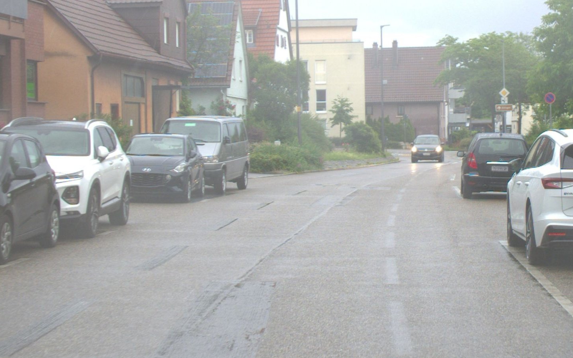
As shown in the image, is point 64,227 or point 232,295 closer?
point 232,295

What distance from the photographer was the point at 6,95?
34940 mm

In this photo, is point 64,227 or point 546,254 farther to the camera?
point 64,227

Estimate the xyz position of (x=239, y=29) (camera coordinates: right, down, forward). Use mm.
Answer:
(-2118, -6663, 60767)

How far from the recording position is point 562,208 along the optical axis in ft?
49.7

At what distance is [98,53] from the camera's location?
141ft

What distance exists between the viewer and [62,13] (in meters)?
43.0

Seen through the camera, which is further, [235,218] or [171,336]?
[235,218]

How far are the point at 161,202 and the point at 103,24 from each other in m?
18.3

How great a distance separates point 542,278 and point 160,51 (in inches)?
1474

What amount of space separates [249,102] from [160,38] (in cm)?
1959

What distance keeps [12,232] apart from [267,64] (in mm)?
62728

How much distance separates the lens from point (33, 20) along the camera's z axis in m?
35.1

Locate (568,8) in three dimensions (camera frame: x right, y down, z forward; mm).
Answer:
(12308, -7424, 59155)

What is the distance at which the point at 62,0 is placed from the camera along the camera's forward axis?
4324cm

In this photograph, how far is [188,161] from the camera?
29.0 meters

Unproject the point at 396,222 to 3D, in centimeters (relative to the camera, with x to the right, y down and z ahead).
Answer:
(198, 77, 2448)

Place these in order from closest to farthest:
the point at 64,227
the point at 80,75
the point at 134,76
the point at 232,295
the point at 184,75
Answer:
1. the point at 232,295
2. the point at 64,227
3. the point at 80,75
4. the point at 134,76
5. the point at 184,75

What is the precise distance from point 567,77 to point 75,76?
24201 millimetres

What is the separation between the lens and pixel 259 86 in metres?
75.3

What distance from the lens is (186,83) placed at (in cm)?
5630

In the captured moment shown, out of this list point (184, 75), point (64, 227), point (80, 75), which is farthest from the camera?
point (184, 75)

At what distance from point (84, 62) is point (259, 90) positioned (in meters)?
32.9
